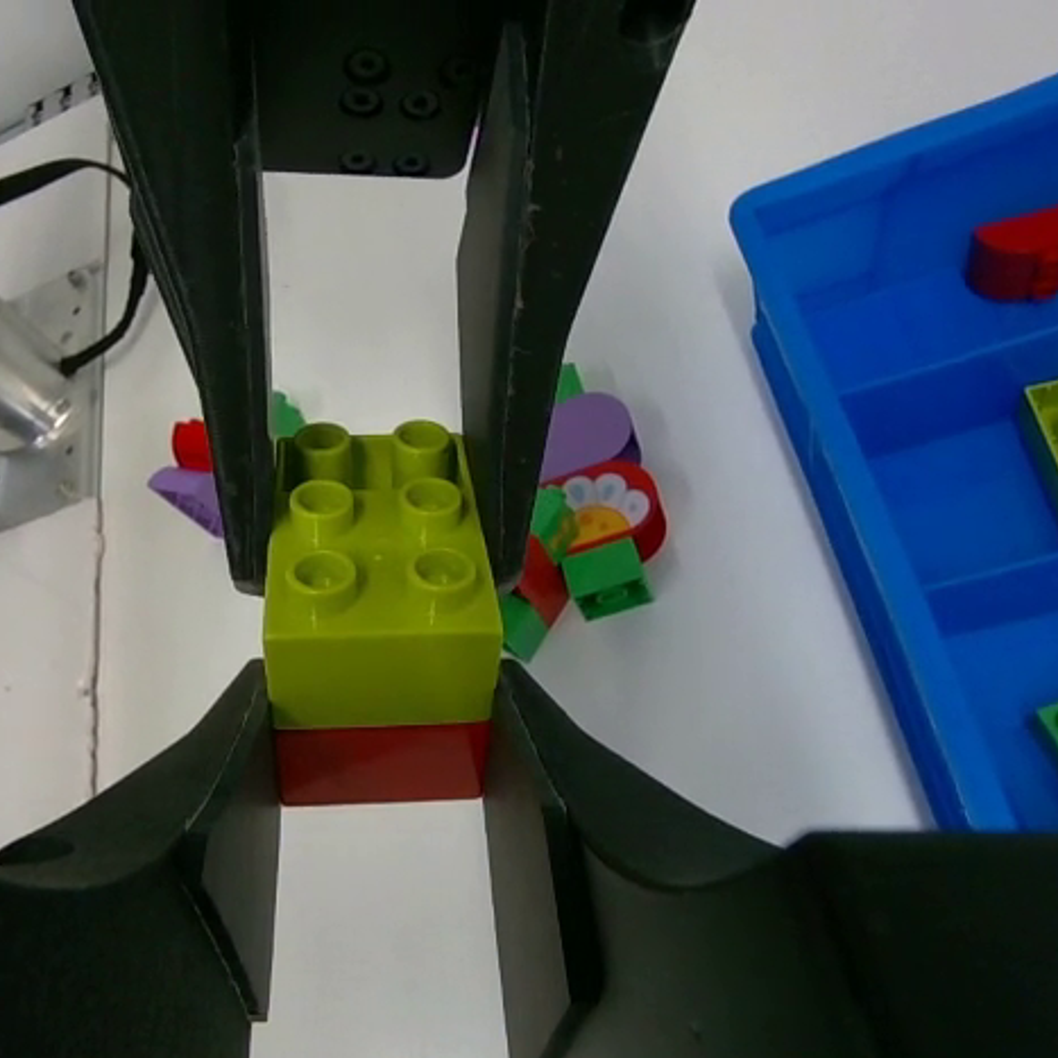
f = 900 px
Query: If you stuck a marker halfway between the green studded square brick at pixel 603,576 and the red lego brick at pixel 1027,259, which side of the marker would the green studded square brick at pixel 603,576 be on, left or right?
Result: left
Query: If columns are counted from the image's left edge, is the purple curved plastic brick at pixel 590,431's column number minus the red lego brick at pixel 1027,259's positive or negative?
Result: negative
